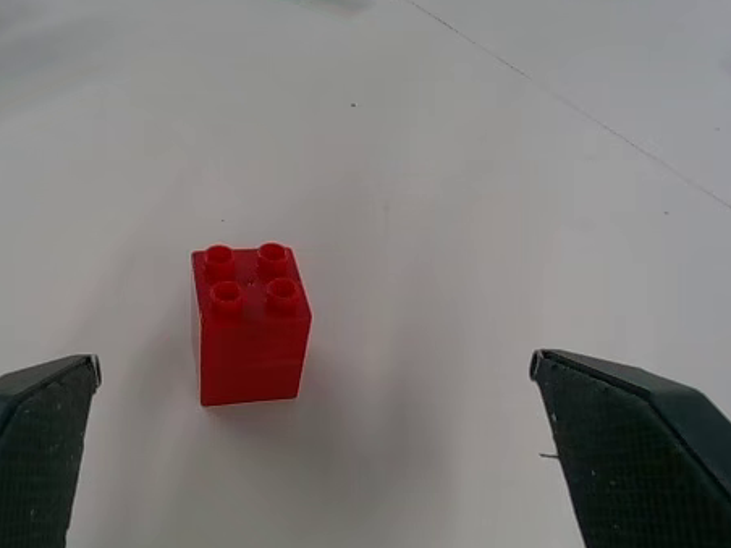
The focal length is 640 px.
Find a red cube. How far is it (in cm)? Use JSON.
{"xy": [249, 324], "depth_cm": 17.4}
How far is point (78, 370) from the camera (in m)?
0.098
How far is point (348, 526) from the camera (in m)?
0.177
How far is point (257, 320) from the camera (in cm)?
17.5
